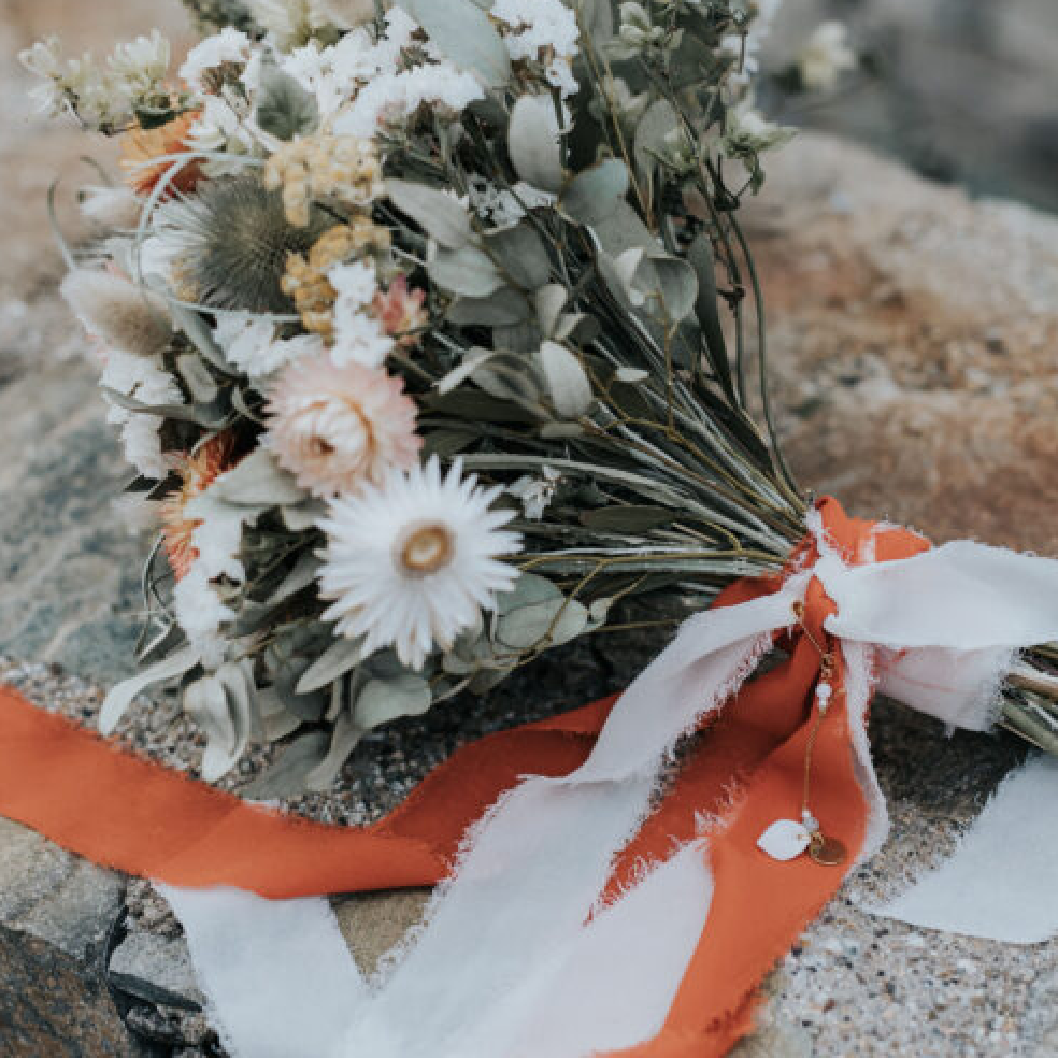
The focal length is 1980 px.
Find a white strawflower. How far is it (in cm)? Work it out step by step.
Pixel: (416, 560)
Endpoints: (334, 622), (497, 491)
Apparent size = sqrt((497 - 334)^2 + (622 - 491)^2) = 209 px
True size: about 5.7 cm
Depth = focal length * true size / apparent size = 1980 * 5.7 / 209 = 54.0 cm
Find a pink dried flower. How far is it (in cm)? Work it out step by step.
Pixel: (340, 424)
Endpoints: (267, 409), (420, 439)
Apparent size = sqrt((420 - 267)^2 + (439 - 409)^2) = 156 px
True size: about 4.3 cm
Depth = focal length * true size / apparent size = 1980 * 4.3 / 156 = 54.6 cm
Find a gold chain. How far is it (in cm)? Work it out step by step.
Pixel: (820, 712)
Endpoints: (803, 605), (820, 863)
Apparent size = sqrt((820 - 803)^2 + (863 - 605)^2) = 259 px
True size: about 7.9 cm
Depth = focal length * true size / apparent size = 1980 * 7.9 / 259 = 60.4 cm
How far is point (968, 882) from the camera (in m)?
0.602
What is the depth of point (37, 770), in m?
0.645
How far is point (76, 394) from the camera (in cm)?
82.7
